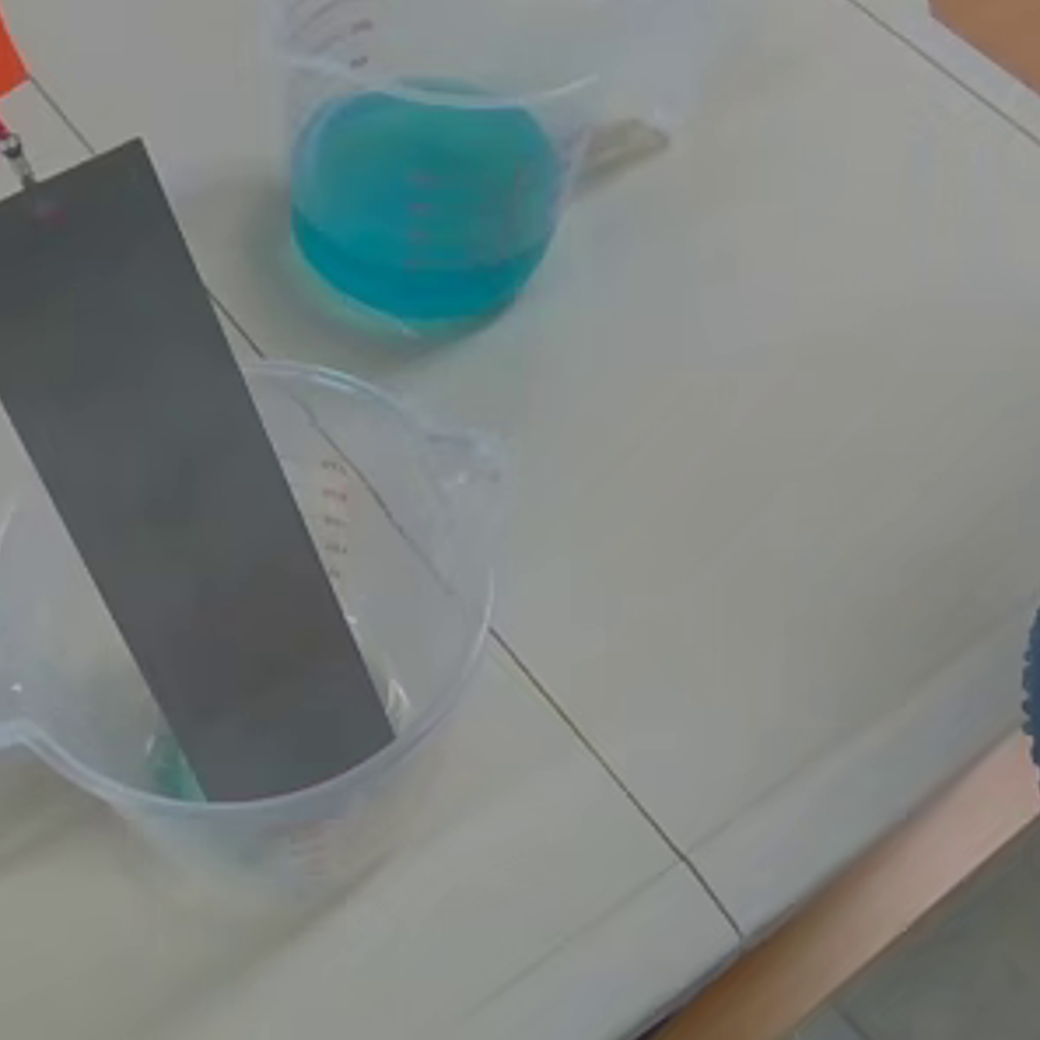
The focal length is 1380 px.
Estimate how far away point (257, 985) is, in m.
0.298
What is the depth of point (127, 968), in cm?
29.9
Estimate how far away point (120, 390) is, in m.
0.267
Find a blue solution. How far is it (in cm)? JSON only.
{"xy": [428, 204], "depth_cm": 35.9}
